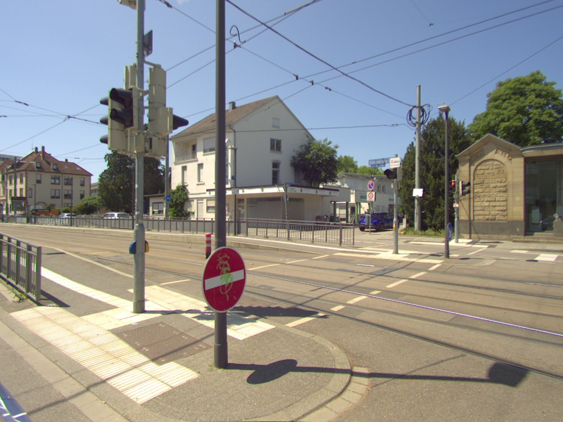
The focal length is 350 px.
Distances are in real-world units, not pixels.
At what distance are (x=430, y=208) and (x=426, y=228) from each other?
1239 mm

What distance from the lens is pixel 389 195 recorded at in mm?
54061

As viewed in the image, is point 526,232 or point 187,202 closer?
point 526,232

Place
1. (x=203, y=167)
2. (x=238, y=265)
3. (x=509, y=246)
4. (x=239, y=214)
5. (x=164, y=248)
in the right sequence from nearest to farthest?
(x=238, y=265), (x=164, y=248), (x=509, y=246), (x=239, y=214), (x=203, y=167)

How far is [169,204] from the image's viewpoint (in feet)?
133

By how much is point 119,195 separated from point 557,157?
54.7 meters

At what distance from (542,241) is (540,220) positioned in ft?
4.38

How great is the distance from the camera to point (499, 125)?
3250cm

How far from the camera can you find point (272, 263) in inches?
421

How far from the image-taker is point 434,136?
22032mm

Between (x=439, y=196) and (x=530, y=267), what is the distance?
1222cm

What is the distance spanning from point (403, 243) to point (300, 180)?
23.6 m

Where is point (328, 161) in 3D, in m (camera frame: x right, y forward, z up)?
(5.12, 39.09, 5.37)

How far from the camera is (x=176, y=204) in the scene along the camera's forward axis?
4046 cm

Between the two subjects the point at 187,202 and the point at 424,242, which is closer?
the point at 424,242

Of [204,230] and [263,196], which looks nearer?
[204,230]

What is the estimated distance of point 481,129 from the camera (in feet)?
108

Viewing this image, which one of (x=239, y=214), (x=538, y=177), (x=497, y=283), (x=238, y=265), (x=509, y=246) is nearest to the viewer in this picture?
(x=497, y=283)

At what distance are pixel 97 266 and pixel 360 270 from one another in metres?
6.86

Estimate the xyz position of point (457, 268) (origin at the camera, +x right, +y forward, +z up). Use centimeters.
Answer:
(469, 959, -149)

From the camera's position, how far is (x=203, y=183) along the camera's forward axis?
37753 millimetres

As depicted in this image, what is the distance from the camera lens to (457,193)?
2071 centimetres

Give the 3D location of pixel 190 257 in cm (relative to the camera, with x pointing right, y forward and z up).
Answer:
(-311, 1182, -153)
